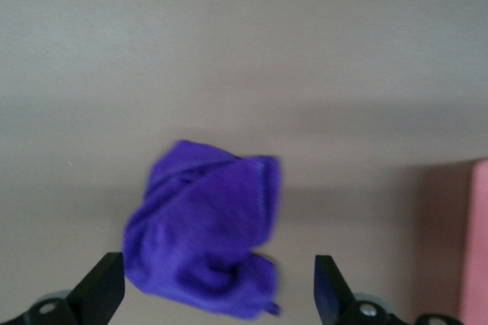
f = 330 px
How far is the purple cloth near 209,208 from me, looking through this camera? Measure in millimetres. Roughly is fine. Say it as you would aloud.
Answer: Two hundred seventy-six millimetres
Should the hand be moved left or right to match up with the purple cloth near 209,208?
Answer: Left
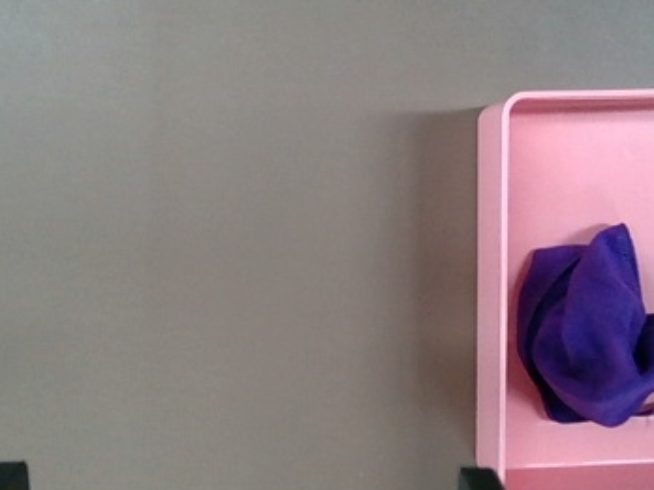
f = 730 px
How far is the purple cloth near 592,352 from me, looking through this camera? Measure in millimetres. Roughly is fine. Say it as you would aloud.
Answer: Five hundred nine millimetres
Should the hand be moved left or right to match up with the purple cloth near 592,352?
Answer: Right
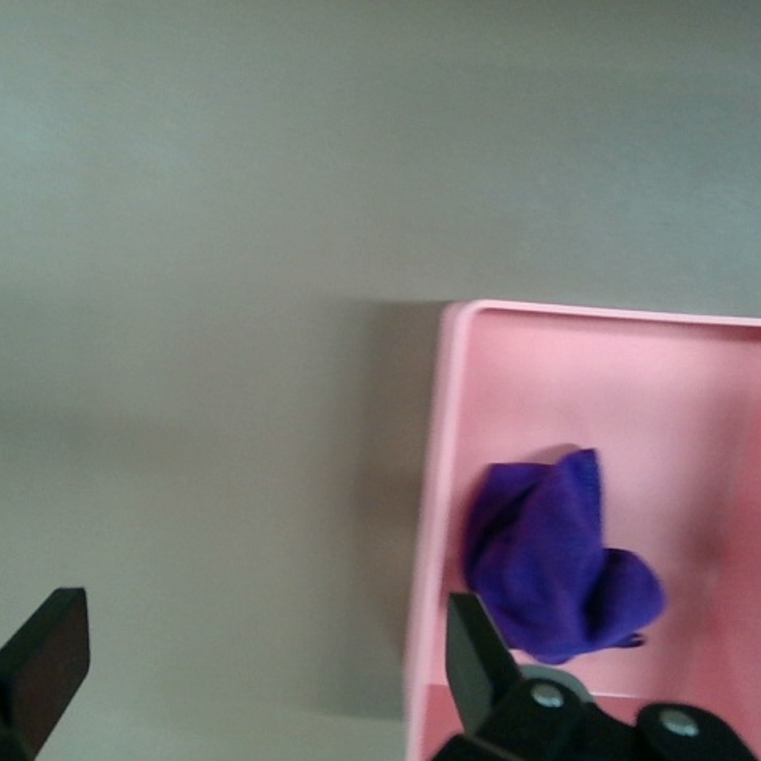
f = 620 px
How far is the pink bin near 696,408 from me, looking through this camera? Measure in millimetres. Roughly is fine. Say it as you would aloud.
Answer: Four hundred twenty-seven millimetres
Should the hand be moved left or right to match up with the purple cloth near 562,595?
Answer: Right
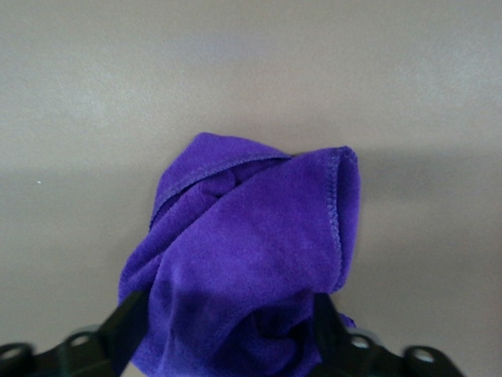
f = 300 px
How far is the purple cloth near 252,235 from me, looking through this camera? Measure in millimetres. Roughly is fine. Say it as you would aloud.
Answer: One hundred fifty-six millimetres
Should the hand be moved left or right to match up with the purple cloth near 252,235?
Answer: Right
